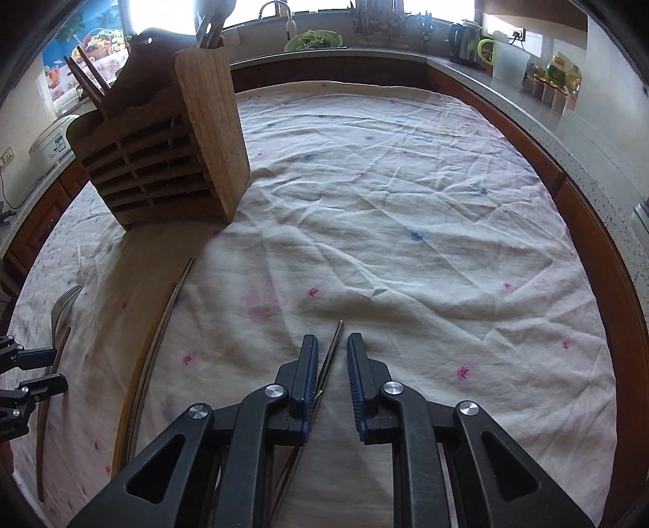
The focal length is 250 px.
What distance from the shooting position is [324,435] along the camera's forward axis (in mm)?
101

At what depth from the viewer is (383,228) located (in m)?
0.170

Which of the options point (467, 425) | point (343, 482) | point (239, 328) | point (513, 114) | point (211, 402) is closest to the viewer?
point (467, 425)

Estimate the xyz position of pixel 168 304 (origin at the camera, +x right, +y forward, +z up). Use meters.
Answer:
(-0.111, 0.145, -0.017)

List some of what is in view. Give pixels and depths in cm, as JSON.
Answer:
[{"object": "metal chopstick", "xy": [333, 345], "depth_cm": 12.7}]

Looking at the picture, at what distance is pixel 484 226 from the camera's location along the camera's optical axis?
0.547 feet

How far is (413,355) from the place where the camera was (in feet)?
0.394

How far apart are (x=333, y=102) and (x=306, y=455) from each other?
43.4cm

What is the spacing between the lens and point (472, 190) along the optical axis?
0.192 meters

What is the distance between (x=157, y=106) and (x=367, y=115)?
28.4 cm

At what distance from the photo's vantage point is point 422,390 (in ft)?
0.357

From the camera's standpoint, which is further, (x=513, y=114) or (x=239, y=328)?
(x=513, y=114)

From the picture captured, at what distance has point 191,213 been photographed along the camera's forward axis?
0.585 feet

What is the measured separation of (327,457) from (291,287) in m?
0.097

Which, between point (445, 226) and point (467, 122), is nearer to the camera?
point (445, 226)

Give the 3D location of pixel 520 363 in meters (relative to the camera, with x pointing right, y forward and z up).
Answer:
(0.111, 0.108, -0.049)

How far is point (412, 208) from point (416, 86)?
3.501 ft

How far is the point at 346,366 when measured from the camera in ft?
0.396
